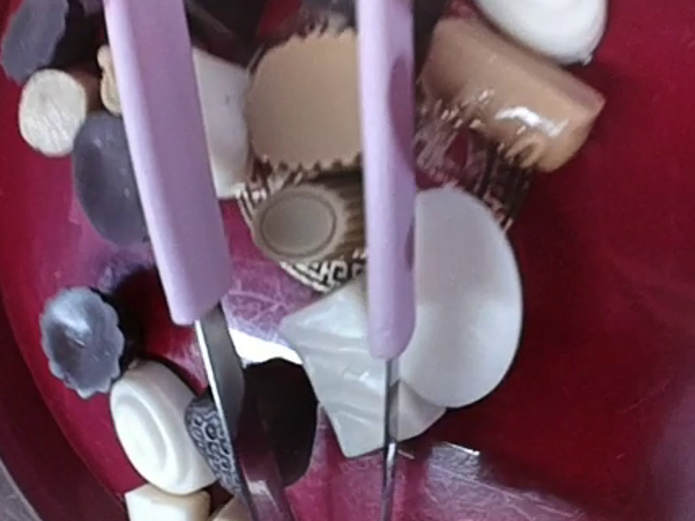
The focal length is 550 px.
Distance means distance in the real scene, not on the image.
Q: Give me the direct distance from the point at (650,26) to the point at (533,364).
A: 2.9 inches
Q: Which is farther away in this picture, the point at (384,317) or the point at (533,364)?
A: the point at (533,364)
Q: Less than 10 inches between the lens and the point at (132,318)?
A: yes
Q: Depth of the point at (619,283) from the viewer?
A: 4.0 inches
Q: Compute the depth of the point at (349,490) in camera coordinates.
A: 5.1 inches
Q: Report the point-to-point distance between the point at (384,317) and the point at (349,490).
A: 2.6 inches
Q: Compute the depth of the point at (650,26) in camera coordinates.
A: 3.7 inches
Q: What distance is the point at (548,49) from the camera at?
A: 3.6 inches
